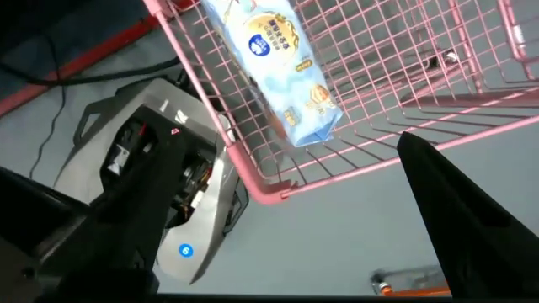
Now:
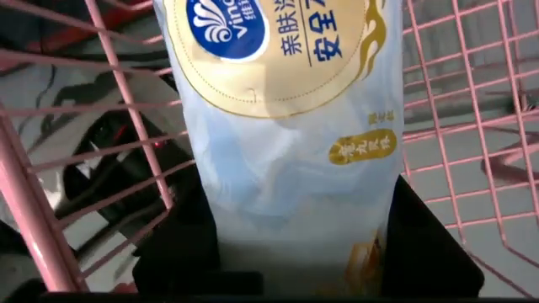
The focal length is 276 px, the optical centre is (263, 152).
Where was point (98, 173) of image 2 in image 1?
[128, 168]
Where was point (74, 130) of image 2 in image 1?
[105, 136]
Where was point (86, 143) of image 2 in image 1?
[114, 146]
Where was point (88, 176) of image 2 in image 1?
[118, 173]
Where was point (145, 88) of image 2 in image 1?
[157, 92]
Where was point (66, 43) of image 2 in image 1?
[75, 69]
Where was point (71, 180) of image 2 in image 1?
[106, 178]
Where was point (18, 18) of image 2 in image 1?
[33, 56]
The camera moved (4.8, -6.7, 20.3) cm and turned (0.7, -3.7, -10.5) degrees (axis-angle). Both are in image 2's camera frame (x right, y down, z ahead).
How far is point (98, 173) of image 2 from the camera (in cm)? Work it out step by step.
Match in image 1: (128, 168)
Lens distortion: small
Corrected for the turn = (128, 168) rotated by (-0.7, 3.7, 10.5) degrees = (148, 148)
Parallax in x = 148 - 98 = 50 px
Pixels from centre = 148 - 263 = -115 px
Depth = (focal length * move right - pixels from centre * move ahead) / parallax = (276 * 4.8 - (-115) * 20.3) / 50 = (1324.8 - (-2334.5)) / 50 = 3659.3 / 50 = 73.2 cm
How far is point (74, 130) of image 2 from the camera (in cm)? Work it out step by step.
Match in image 1: (105, 136)
Lens distortion: small
Corrected for the turn = (105, 136) rotated by (-0.7, 3.7, 10.5) degrees = (133, 114)
Parallax in x = 133 - 74 = 59 px
Pixels from centre = 133 - 263 = -130 px
Depth = (focal length * move right - pixels from centre * move ahead) / parallax = (276 * 4.8 - (-130) * 20.3) / 59 = (1324.8 - (-2639)) / 59 = 3963.8 / 59 = 67.2 cm
